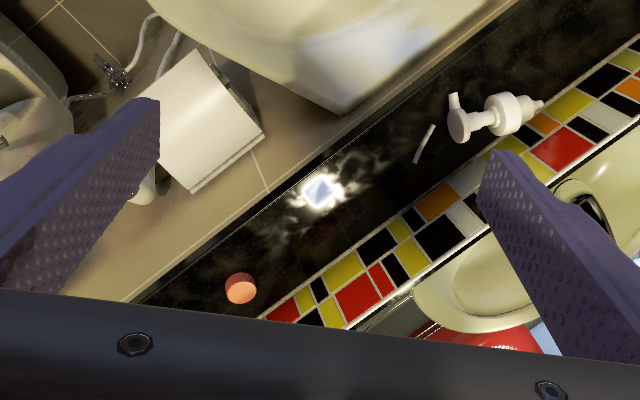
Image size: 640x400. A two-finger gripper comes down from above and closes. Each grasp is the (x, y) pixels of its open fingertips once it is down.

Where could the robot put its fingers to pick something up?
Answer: [[435, 122], [468, 112]]

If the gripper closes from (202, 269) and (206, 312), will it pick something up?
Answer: No

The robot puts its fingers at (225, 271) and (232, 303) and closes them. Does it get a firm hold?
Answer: Yes

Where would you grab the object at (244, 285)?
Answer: [[216, 292], [263, 278]]

